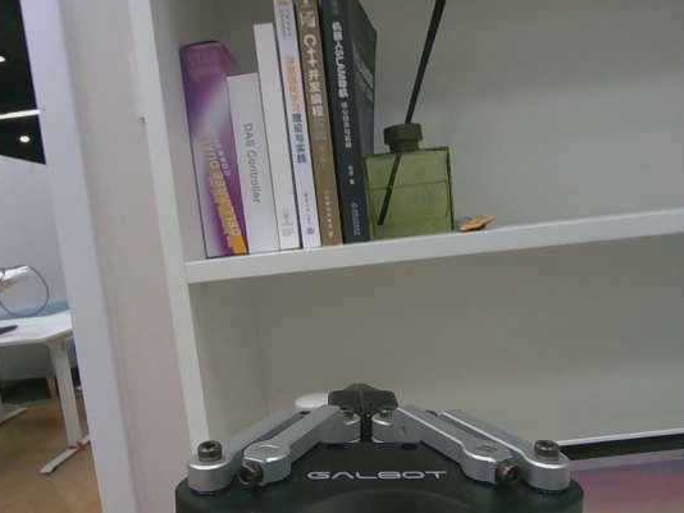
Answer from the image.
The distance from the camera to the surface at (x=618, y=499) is 316 millimetres.
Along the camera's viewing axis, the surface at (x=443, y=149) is 527 millimetres out.
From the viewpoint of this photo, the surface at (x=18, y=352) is 3739 millimetres away.
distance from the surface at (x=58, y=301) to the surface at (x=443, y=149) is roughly 4283 millimetres
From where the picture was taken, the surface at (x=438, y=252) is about 423 millimetres away.
